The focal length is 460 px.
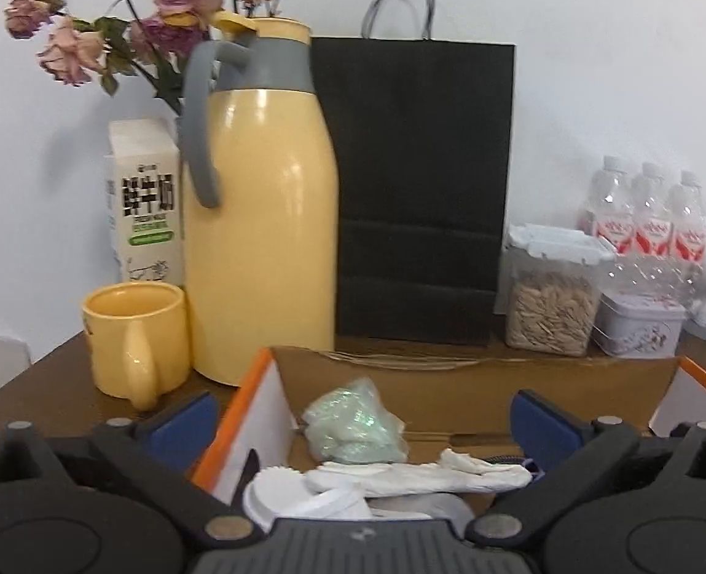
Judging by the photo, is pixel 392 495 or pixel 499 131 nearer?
pixel 392 495

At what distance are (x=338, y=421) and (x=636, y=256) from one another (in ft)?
1.514

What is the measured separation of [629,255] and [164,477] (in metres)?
0.588

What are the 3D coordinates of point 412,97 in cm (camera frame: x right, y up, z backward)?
(6.1, 19.7, -44.7)

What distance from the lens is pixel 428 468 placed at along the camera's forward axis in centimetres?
21.3

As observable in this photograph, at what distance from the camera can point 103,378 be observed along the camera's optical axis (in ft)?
1.147

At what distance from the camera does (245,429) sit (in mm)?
233

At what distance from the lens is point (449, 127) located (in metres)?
0.446

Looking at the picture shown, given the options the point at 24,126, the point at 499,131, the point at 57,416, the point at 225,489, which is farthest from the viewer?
the point at 24,126

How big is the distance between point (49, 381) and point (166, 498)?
0.398m

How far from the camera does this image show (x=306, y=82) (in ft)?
1.194

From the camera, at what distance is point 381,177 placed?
47.6 cm

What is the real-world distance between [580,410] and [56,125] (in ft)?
2.671

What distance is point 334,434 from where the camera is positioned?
0.259m

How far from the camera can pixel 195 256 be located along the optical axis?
370 millimetres

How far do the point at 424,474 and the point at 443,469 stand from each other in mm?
12

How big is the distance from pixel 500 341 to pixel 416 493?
0.350 m

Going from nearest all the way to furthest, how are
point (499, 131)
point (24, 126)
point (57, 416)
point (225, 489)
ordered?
point (225, 489) < point (57, 416) < point (499, 131) < point (24, 126)

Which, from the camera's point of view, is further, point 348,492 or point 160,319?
point 160,319

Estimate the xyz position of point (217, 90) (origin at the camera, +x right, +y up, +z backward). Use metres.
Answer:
(-0.113, 0.162, -0.346)

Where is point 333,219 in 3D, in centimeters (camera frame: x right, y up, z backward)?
(-1.7, 6.0, -40.4)

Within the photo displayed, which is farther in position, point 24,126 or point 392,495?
point 24,126

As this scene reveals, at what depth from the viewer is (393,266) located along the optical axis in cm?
49.5
